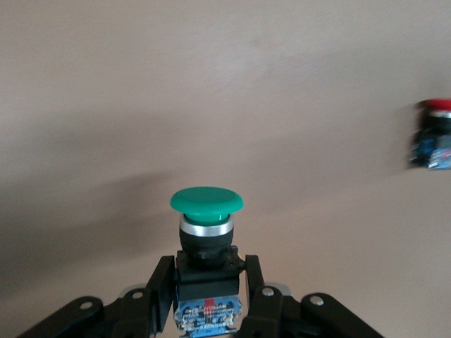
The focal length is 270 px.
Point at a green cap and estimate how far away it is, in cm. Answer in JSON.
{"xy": [207, 205], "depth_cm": 13.5}
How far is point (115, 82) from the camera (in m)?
0.235
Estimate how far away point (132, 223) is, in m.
0.271
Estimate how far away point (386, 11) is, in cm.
27.0
